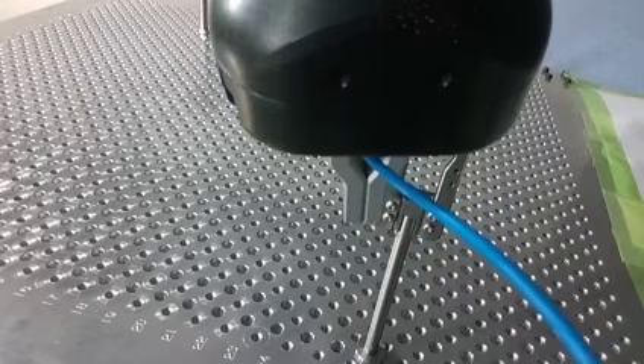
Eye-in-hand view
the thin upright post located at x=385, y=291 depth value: 24.9 cm
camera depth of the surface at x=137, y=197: 38.0 cm
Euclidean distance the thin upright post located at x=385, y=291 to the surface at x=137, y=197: 23.4 cm
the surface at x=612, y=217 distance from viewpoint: 44.1 cm
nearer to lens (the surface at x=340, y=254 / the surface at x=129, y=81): the surface at x=340, y=254
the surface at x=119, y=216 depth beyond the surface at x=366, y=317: 5.0 cm
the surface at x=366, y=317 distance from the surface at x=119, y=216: 20.5 cm
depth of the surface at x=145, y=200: 37.8 cm
